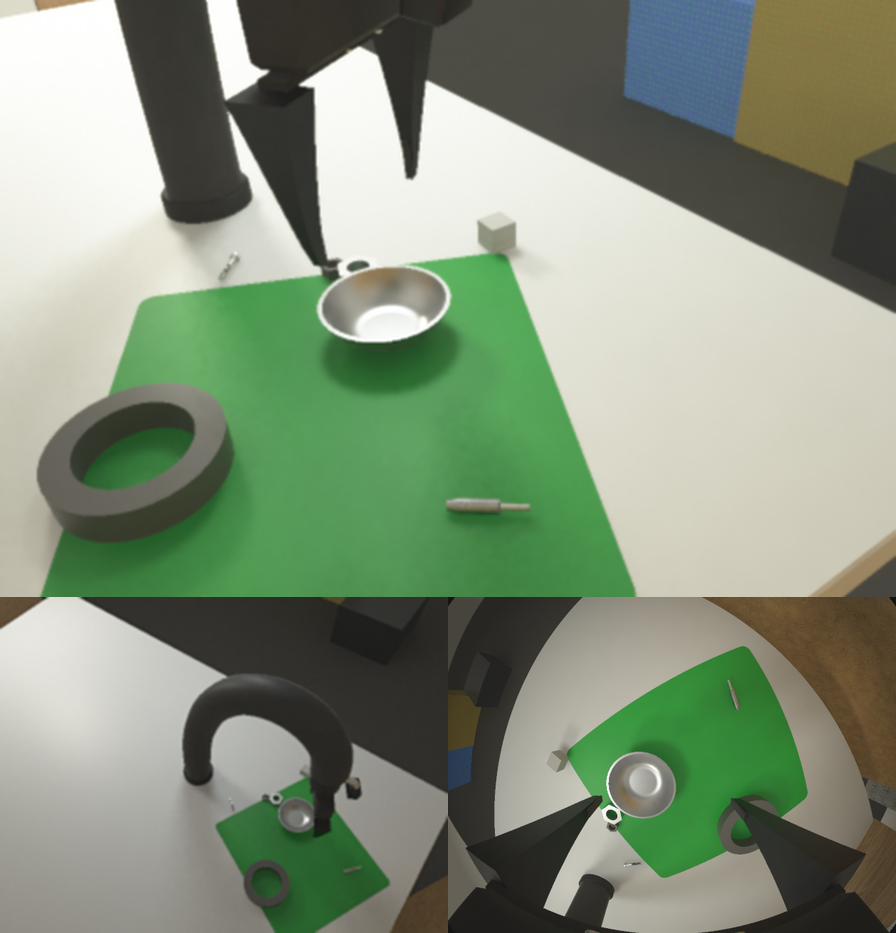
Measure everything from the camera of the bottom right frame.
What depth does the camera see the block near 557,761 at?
About 23.1 centimeters from the camera.

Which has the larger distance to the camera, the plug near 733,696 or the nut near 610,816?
The nut lies farther out.

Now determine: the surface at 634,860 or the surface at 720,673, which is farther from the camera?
I'd go with the surface at 634,860.

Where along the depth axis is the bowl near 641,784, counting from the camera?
26.1 centimeters, roughly.

